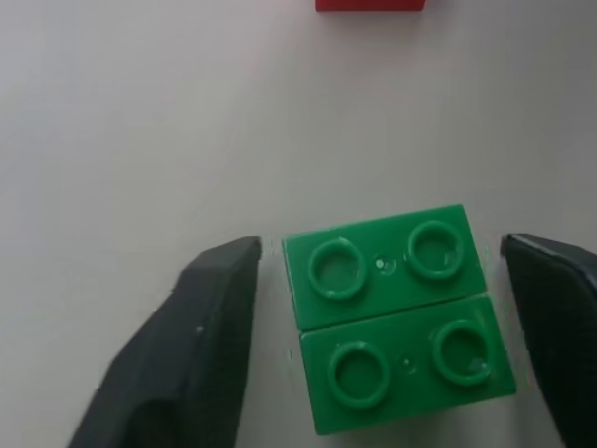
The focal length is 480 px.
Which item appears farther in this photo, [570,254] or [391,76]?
[391,76]

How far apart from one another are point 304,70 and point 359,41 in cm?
1.7

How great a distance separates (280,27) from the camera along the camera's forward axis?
12.9cm

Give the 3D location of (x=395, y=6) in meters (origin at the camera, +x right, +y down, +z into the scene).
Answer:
(0.026, -0.059, 0.127)

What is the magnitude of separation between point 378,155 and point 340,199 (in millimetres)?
15

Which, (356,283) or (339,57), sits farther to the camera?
(339,57)

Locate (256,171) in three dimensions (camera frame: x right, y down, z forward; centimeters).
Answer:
(-1.0, -1.3, 11.5)

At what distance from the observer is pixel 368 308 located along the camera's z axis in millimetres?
83

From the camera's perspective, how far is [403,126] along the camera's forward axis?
11.8cm

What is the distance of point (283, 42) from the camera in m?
0.13

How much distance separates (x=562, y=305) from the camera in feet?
0.25

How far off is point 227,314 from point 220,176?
4.5 centimetres

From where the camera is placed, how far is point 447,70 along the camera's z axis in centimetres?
12.2

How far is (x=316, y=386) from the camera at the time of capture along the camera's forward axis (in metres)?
0.08

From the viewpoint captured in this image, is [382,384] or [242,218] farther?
[242,218]

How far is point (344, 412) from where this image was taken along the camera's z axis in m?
0.08

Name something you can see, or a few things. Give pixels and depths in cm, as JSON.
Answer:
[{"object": "small green studded plastic brick", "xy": [394, 319], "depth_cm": 8.2}]
